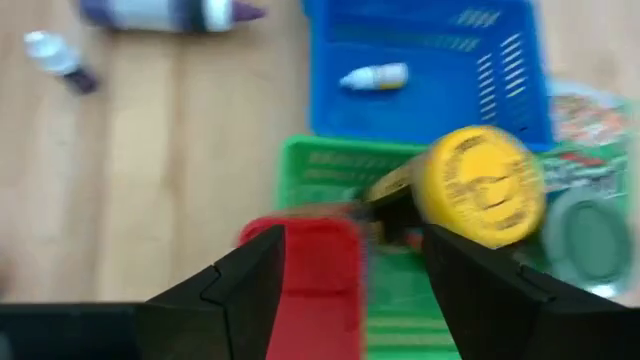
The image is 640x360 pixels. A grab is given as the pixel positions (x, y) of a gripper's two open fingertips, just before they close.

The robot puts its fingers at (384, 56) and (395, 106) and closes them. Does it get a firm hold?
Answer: Yes

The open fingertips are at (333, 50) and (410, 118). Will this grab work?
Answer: No

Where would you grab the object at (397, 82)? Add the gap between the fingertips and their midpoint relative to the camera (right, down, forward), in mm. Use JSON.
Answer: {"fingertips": [[369, 61], [379, 104]], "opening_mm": 37, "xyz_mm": [40, -77, 250]}

